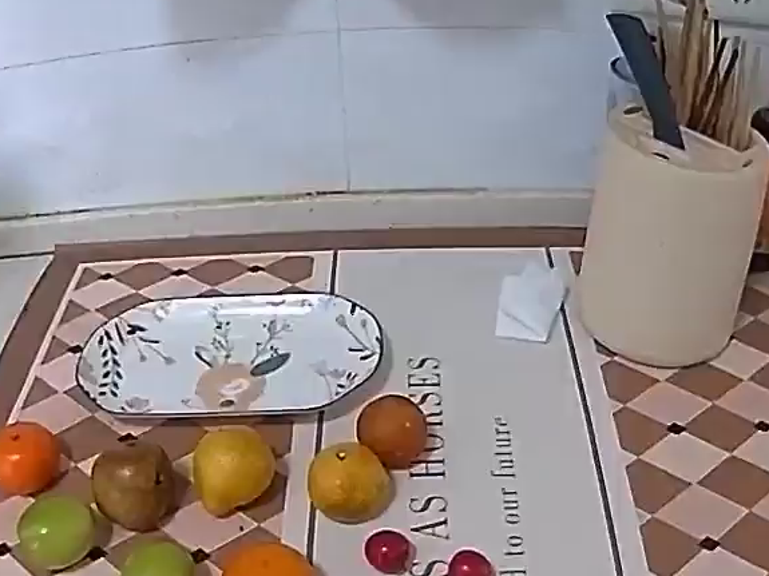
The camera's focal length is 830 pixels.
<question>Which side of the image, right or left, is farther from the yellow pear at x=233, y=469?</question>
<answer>Right.</answer>
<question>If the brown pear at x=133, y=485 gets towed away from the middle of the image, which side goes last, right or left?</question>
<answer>Right.</answer>
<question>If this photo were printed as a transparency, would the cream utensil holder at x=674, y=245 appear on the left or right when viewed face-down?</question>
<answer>Left.</answer>
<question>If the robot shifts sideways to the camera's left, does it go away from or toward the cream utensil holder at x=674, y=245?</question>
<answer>Away from.</answer>
